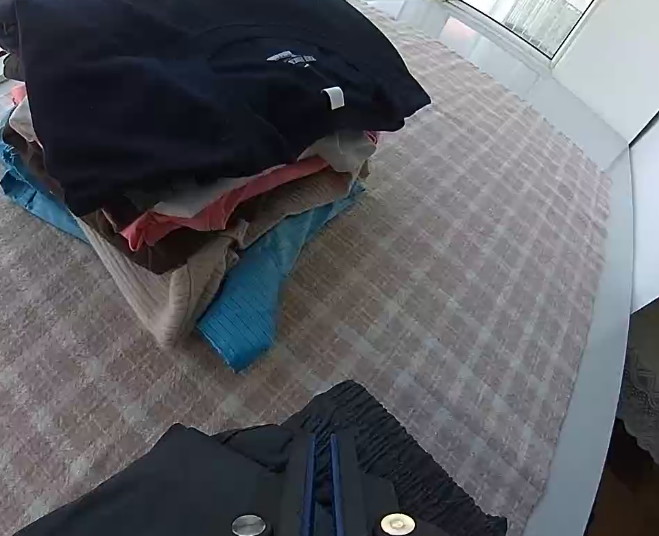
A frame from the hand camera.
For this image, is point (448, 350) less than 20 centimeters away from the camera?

no

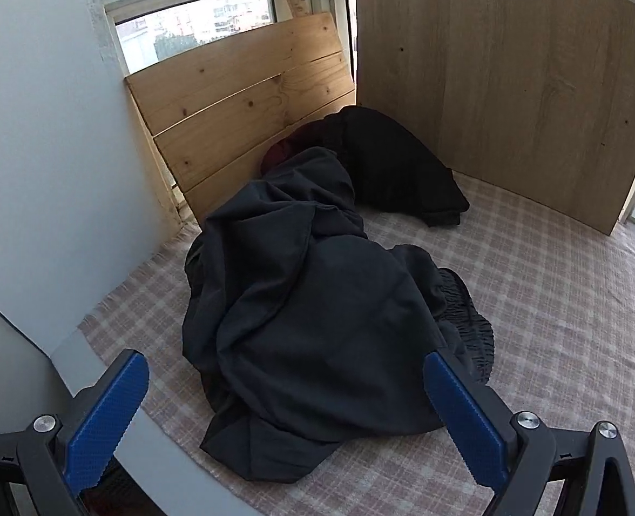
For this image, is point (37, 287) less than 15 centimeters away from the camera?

no

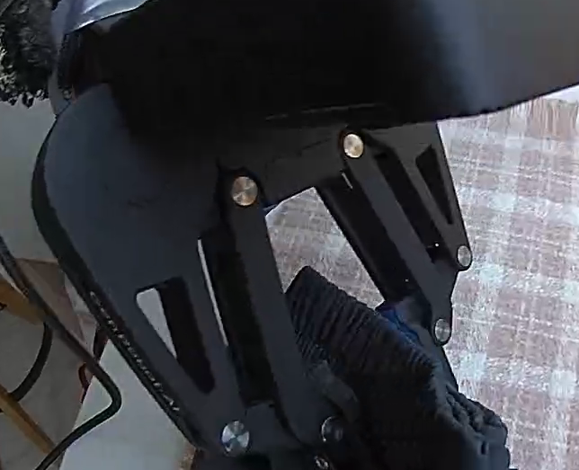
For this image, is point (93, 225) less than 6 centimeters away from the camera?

no

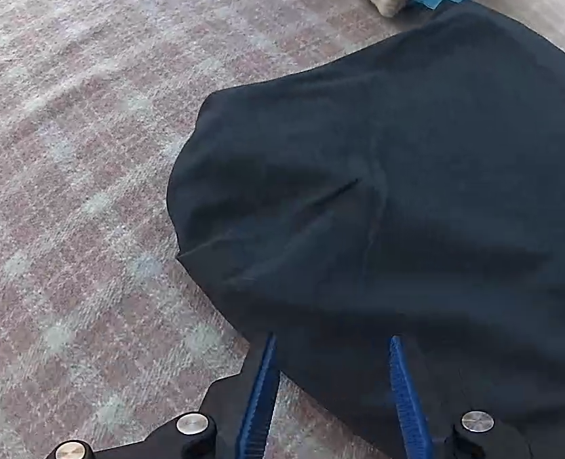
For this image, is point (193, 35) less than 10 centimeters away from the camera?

no

